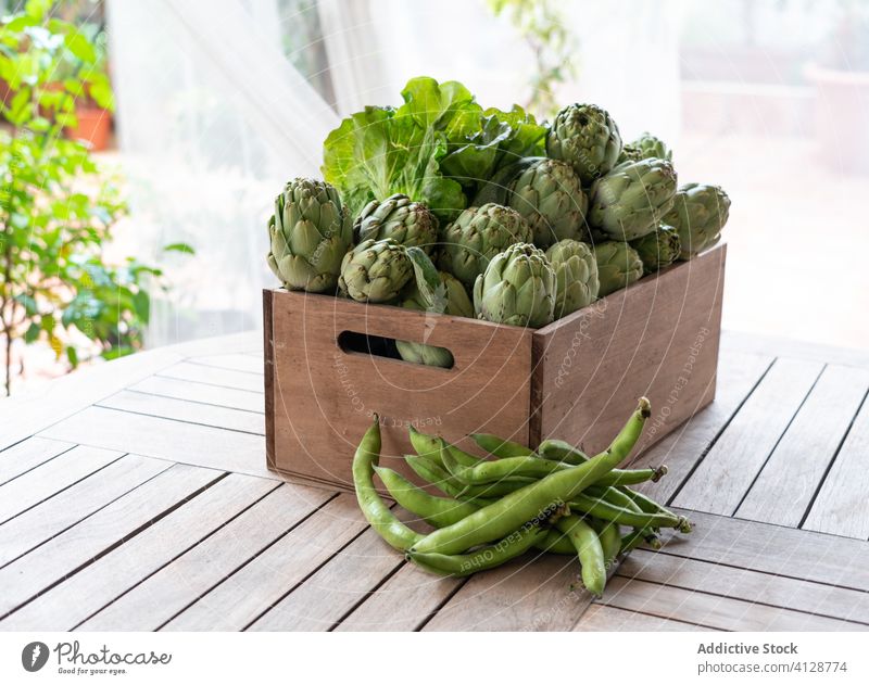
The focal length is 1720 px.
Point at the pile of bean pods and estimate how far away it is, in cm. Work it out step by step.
Pixel: (516, 502)
Edges: (356, 495), (689, 524)
Span in the image = √((689 − 356)² + (524 − 495)²) = 334 px
True span ≈ 27.4 cm
Depth = focal length × true span ÷ span in the image = 1720 × 27.4 ÷ 334 = 141.1 cm
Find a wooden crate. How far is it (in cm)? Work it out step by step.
Pixel: (488, 372)
Edges: (266, 398), (716, 343)
Span in the image = √((716 − 266)² + (398 − 343)²) = 453 px
True span ≈ 40.3 cm
Depth = focal length × true span ÷ span in the image = 1720 × 40.3 ÷ 453 = 153.0 cm
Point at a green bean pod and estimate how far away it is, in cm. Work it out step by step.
Pixel: (536, 495)
Edges: (414, 549), (649, 415)
Span in the image = √((649 − 414)² + (549 − 415)²) = 271 px
True span ≈ 21.9 cm
Depth = focal length × true span ÷ span in the image = 1720 × 21.9 ÷ 271 = 139.0 cm
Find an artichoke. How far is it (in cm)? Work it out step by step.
Pixel: (309, 236)
Edges: (306, 290), (311, 179)
Span in the image = √((311 − 306)² + (290 − 179)²) = 111 px
True span ≈ 9.7 cm
Depth = focal length × true span ÷ span in the image = 1720 × 9.7 ÷ 111 = 150.3 cm
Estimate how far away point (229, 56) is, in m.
2.11
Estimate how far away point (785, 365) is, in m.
1.91
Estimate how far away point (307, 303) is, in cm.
152.2
